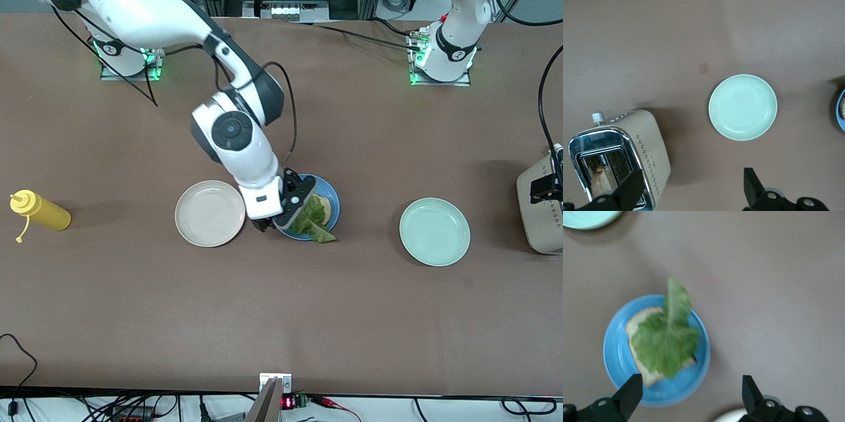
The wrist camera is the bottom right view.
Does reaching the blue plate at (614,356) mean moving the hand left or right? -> left
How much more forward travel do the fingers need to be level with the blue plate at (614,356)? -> about 15.6 centimetres
